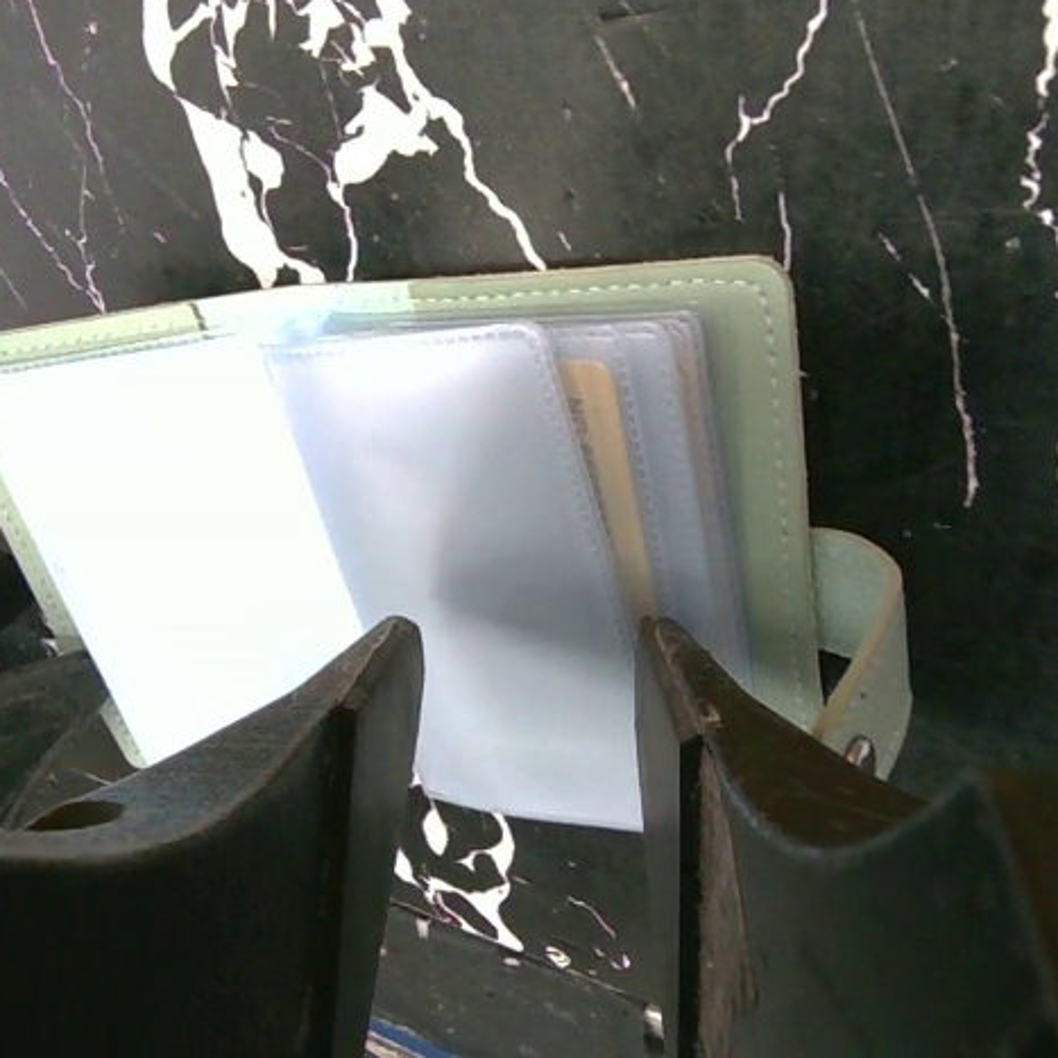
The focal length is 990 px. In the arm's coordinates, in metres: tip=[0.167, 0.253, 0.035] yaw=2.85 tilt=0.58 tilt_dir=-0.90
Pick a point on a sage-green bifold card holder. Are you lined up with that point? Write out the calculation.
Sage-green bifold card holder: at (488, 456)
Where the gripper would land: (547, 610)
Gap right in the image ~ -0.009 m
Gap up in the image ~ 0.027 m
Image right, in the arm's axes = (cos(yaw), sin(yaw)) = (cos(2.85), sin(2.85)) = (-0.958, 0.287)
Image up, in the arm's axes = (-sin(yaw), cos(yaw)) = (-0.287, -0.958)
Move = gap right * image right + gap up * image up = -0.009 * (-0.958, 0.287) + 0.027 * (-0.287, -0.958) = (0.001, -0.028) m
Goal = tip + move = (0.167, 0.253) + (0.001, -0.028) = (0.168, 0.225) m
Distance to move = sqrt(0.001**2 + (-0.028)**2) = 0.028 m
Lined up (within 0.02 m)? 0.028 >= 0.02, so no
